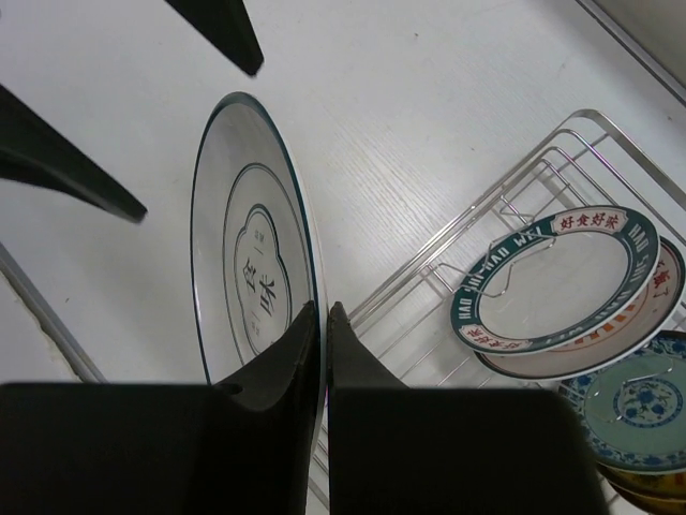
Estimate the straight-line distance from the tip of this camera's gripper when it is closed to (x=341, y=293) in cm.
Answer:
31.6

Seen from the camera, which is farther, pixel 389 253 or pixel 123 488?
pixel 389 253

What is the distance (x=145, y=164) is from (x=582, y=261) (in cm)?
47.2

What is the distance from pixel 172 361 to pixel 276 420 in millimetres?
469

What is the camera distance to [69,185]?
141 mm

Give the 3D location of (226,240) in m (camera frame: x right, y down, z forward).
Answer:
(-0.065, -0.013, 0.235)

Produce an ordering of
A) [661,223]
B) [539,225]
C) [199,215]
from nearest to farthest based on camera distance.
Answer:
1. [199,215]
2. [539,225]
3. [661,223]

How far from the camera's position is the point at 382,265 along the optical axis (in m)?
0.467

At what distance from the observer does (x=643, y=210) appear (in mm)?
462

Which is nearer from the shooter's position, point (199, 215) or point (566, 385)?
point (199, 215)

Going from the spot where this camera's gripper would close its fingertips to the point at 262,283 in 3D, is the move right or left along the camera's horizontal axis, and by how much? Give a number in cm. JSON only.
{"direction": "left", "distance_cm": 3.2}

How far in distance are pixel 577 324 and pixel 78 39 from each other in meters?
0.619

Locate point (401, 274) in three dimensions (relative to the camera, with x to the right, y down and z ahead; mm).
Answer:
(64, 11, 465)

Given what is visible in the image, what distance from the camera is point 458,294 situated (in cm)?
42.9

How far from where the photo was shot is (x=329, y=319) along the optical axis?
124 millimetres

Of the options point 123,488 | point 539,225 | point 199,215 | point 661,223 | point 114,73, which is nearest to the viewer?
point 123,488

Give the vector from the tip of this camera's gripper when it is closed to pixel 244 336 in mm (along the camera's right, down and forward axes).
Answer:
(-47, 23, 77)

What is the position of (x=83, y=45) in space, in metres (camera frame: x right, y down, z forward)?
(-0.315, -0.264, 0.502)

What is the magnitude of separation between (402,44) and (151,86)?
30.0 cm

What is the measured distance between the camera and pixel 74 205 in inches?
19.10

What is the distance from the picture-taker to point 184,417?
0.032 metres

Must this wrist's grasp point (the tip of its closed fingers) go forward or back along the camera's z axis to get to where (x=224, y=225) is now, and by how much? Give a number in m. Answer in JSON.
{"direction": "forward", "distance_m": 0.083}

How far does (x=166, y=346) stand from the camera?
468mm

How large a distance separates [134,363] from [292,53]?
0.400 meters

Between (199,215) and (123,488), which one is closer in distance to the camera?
(123,488)

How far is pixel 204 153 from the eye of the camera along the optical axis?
228mm

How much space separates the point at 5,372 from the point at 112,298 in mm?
143
